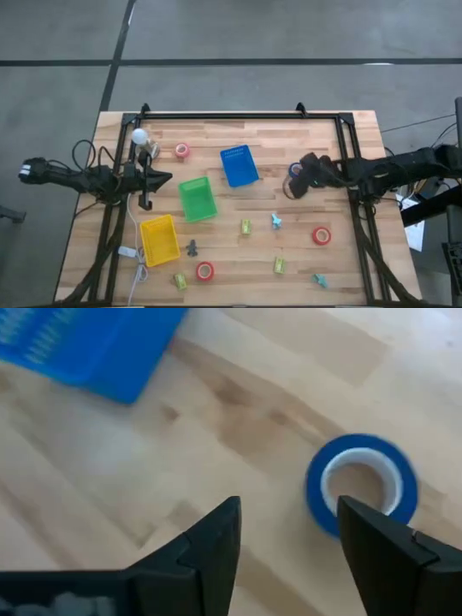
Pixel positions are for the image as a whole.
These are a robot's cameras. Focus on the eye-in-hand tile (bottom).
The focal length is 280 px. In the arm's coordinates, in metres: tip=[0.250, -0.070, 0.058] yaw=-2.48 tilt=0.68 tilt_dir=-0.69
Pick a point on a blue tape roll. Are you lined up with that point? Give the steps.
Blue tape roll: pixel (362, 485)
Where the gripper would land if it went straight down: (306, 528)
Error right in the picture ≈ 0.037 m
Error up in the picture ≈ 0.027 m
Picture right, in the arm's axes = (cos(yaw), sin(yaw)) = (cos(-2.48), sin(-2.48)) = (-0.789, -0.614)
Picture up, in the arm's axes = (-sin(yaw), cos(yaw)) = (0.614, -0.789)
Move = error right × picture right + error up × picture up = 0.037 × (-0.789, -0.614) + 0.027 × (0.614, -0.789) = (-0.013, -0.044) m
Goal = tip + move = (0.250, -0.070) + (-0.013, -0.044) = (0.237, -0.114) m
Distance to move = √((-0.013)² + (-0.044)²) = 0.046 m
Lined up (within 0.02 m)? 0.046 ≥ 0.02, so no
